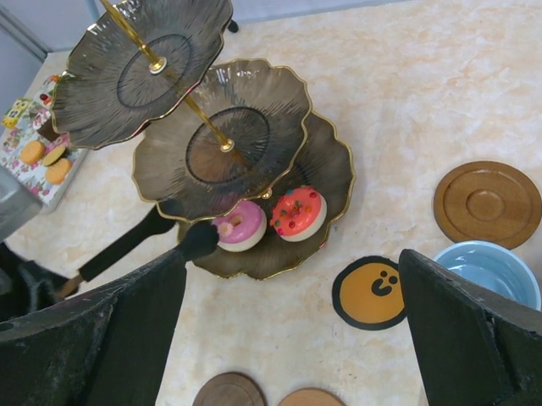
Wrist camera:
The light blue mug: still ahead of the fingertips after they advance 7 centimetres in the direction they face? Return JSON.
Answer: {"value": true}
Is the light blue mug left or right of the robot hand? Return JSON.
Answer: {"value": "right"}
